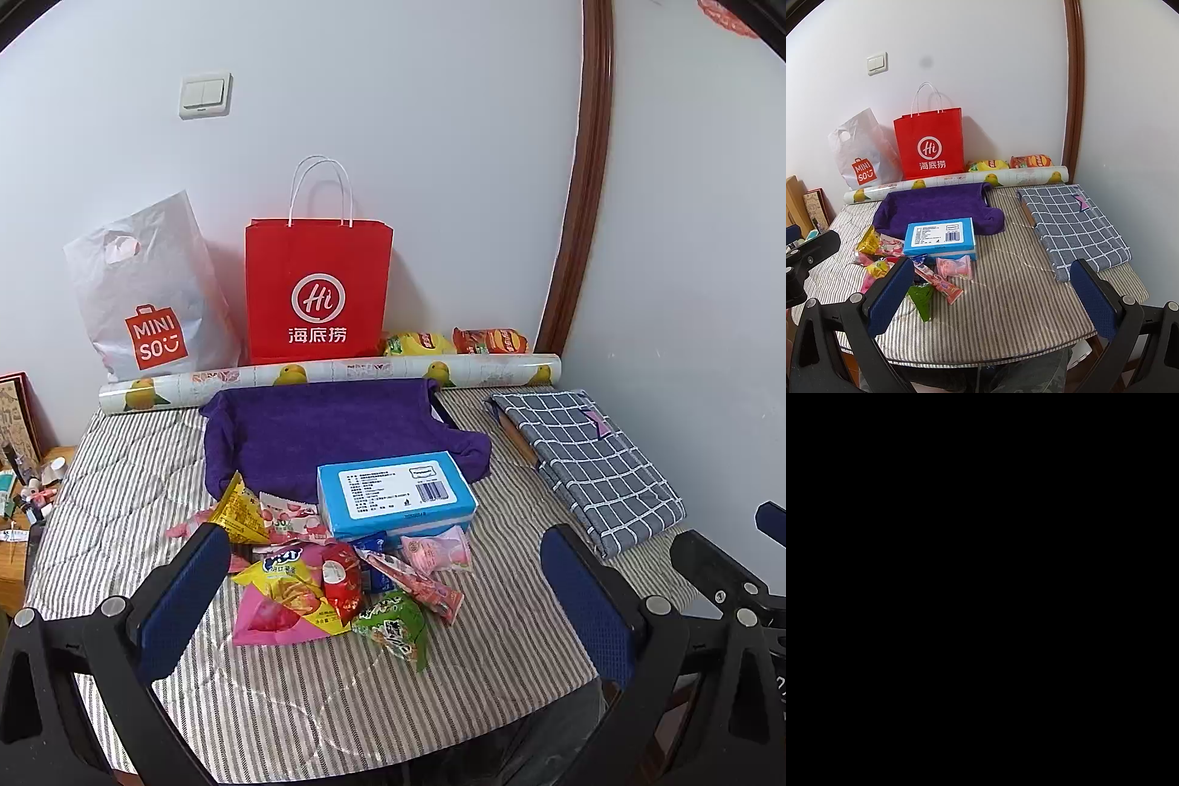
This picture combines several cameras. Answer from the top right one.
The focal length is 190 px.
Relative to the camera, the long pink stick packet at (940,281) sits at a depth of 31.9 centimetres.
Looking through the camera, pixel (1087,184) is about 70.3 centimetres away.
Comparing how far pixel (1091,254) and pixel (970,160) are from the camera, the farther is pixel (970,160).
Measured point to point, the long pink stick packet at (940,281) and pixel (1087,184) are 68.6 centimetres apart.
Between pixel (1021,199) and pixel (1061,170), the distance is 22.1 centimetres.
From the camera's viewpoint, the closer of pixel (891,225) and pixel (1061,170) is pixel (891,225).
